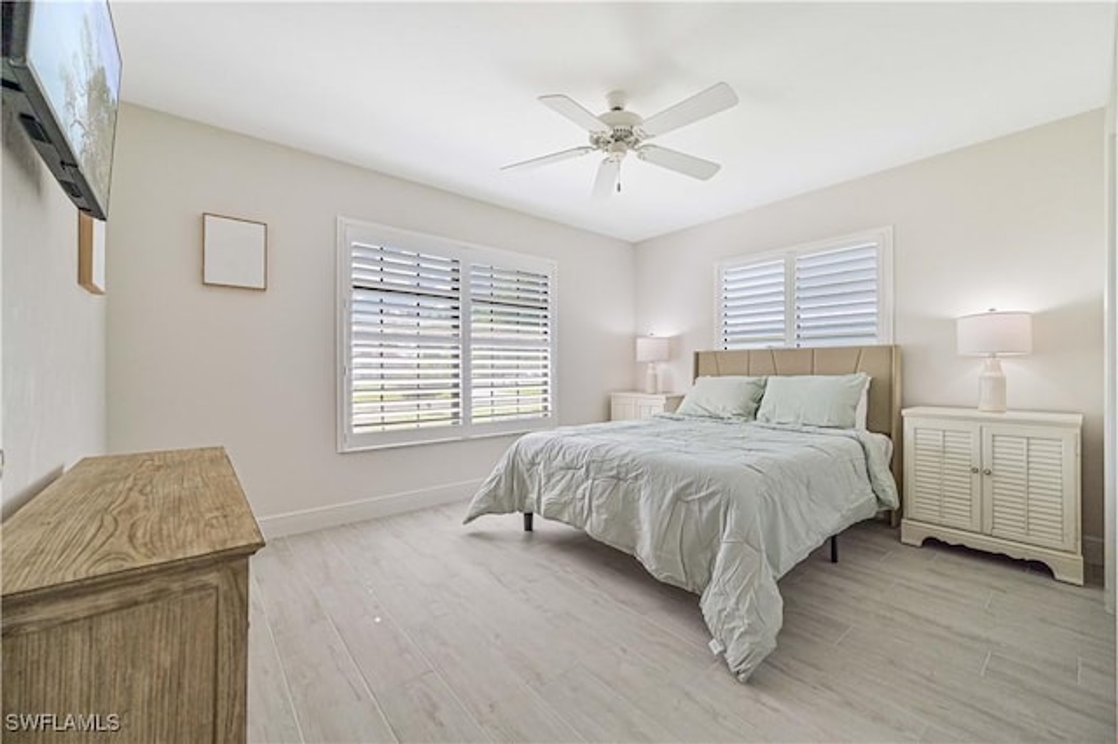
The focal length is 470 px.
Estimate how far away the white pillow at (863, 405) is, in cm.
336.9
